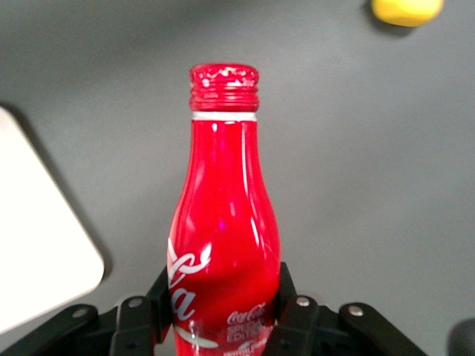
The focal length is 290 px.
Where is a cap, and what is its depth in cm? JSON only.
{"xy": [223, 87], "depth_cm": 9.9}
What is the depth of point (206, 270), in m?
0.104
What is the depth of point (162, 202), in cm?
38.2
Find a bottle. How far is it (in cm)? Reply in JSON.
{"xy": [223, 254], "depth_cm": 10.3}
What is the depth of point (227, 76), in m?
0.099
